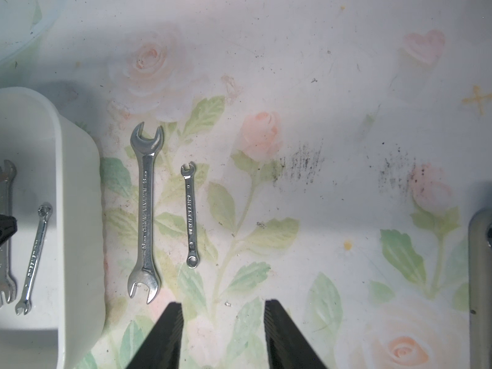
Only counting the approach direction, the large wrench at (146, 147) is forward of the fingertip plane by 15.4 centimetres.
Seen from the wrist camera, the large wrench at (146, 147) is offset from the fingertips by 7.7 centimetres to the left.
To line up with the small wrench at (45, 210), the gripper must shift left.
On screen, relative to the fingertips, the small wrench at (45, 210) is higher.
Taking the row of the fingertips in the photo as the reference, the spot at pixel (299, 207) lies above it.
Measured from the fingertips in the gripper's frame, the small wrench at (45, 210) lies 19.3 centimetres to the left, 3.6 centimetres down and 13.4 centimetres forward.
